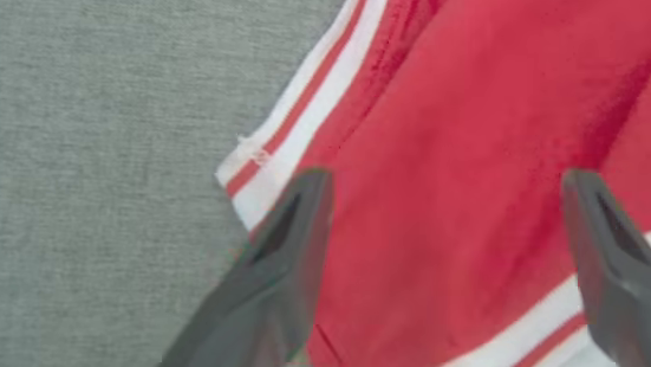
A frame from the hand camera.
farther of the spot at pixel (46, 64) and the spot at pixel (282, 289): The spot at pixel (46, 64)
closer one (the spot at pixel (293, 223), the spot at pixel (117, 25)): The spot at pixel (293, 223)
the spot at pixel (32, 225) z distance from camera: 16.2 cm
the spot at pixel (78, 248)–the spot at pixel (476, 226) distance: 10.7 cm
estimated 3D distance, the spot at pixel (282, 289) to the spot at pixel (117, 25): 12.5 cm
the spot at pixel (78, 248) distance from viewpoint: 16.2 cm
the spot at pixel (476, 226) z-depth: 16.1 cm
